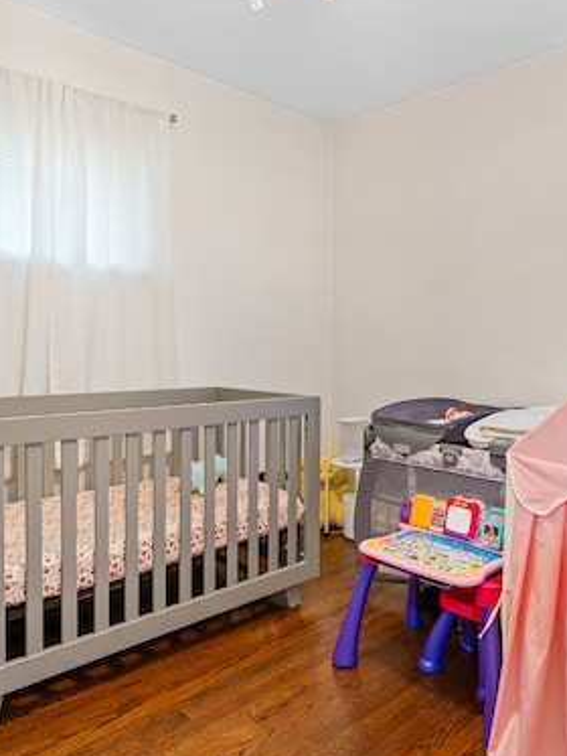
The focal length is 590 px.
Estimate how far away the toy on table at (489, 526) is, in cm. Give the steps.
Edges: (494, 506), (494, 550)
Physical span ≈ 14.3 cm
Span in the image = 550 - 506 = 44 px
Depth = focal length · physical span / span in the image = 590 · 14.3 / 44 = 191.8 cm
